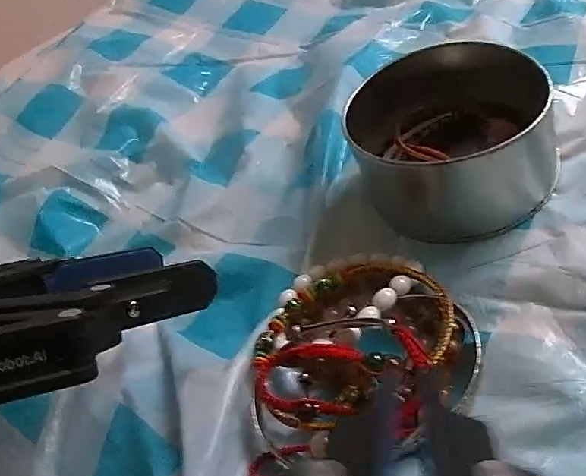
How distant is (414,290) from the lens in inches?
6.91

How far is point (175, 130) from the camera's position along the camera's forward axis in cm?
38.4

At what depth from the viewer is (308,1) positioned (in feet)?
1.646

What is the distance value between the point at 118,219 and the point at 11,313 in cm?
24.2

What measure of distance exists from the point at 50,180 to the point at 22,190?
0.031m

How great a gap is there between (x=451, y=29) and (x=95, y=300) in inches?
13.27

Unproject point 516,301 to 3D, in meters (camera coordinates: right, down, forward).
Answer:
(0.084, 0.024, 0.161)

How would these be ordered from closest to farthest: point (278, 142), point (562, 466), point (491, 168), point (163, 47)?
point (562, 466) → point (491, 168) → point (278, 142) → point (163, 47)

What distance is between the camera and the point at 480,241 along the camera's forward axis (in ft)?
0.634

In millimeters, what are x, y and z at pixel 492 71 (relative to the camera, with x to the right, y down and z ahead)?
(98, -88, 215)

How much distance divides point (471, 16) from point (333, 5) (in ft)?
0.632

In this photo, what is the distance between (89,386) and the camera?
23.1 centimetres

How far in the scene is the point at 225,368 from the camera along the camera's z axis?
0.576ft

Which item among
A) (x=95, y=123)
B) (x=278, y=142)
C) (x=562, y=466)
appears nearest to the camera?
(x=562, y=466)

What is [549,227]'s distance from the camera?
0.581 feet

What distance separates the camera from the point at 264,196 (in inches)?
11.24

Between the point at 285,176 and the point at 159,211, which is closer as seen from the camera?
the point at 285,176

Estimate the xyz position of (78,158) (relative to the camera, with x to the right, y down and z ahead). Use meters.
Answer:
(-0.189, -0.069, 0.372)

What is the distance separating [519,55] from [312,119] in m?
0.149

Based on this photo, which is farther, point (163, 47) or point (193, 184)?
point (163, 47)

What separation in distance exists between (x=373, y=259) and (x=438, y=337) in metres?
0.059

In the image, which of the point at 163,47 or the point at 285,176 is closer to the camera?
the point at 285,176

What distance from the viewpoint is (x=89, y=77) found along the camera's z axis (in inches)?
16.84
